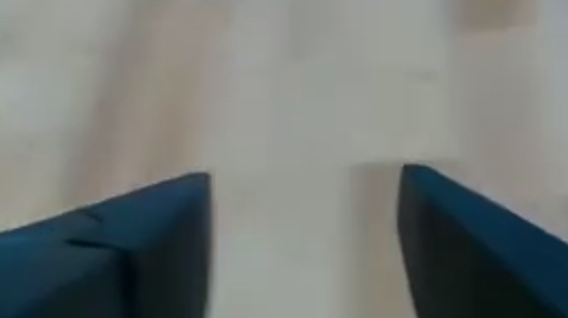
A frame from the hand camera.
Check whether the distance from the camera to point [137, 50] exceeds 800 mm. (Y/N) N
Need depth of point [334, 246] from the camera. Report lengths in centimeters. 31.8 cm
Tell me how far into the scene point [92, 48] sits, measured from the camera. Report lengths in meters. 0.459 m
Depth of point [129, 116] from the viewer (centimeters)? 40.9 cm
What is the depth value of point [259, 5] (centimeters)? 43.0 cm
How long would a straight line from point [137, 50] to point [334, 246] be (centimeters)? 20.3 cm
